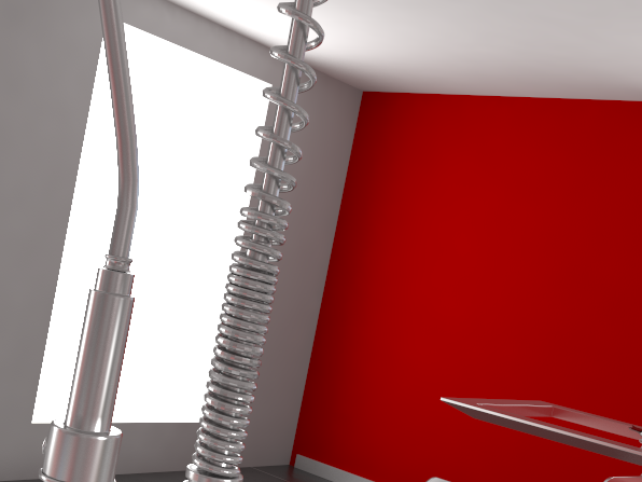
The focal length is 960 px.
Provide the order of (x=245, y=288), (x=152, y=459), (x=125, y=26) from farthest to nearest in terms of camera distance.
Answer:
(x=152, y=459), (x=125, y=26), (x=245, y=288)

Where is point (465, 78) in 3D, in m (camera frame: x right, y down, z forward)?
(0.83, -0.93, 5.65)

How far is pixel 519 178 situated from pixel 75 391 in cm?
543

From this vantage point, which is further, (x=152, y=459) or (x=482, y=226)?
(x=482, y=226)

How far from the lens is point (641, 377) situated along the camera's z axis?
17.0ft

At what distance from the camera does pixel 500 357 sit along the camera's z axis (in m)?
5.68

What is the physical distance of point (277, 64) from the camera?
5.88 meters

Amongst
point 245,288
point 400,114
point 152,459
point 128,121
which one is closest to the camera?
point 128,121

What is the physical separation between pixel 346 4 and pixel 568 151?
176 cm

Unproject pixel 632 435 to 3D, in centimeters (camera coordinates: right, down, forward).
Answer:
(106, 66, 327)

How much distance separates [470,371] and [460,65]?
1802mm

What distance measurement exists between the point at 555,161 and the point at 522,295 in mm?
801

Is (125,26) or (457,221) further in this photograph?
(457,221)

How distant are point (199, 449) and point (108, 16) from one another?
0.28 metres

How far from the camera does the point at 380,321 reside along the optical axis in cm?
622

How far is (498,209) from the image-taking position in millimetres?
5835

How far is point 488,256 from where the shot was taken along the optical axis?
5.83 meters

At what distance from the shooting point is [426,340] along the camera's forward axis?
19.7 ft

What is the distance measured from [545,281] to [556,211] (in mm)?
408

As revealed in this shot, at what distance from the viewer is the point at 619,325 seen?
17.3 feet

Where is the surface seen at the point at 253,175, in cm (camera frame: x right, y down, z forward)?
(-41, -40, 585)

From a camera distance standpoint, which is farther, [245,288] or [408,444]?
[408,444]

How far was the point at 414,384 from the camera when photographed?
6002 millimetres
